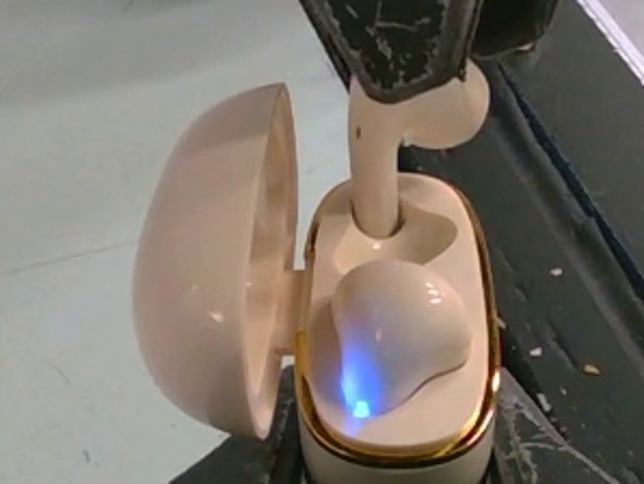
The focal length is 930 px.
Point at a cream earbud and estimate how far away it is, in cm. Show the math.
Pixel: (398, 312)
Edge pixels: (395, 261), (410, 398)
Span in pixels = √((410 − 395)² + (398 − 261)²) = 138 px
Actual span ≈ 1.5 cm
Distance from the camera = focal length × actual span / span in pixels = 930 × 1.5 / 138 = 10.1 cm
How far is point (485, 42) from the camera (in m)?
0.122
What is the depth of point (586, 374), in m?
0.343
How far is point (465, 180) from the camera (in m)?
0.396
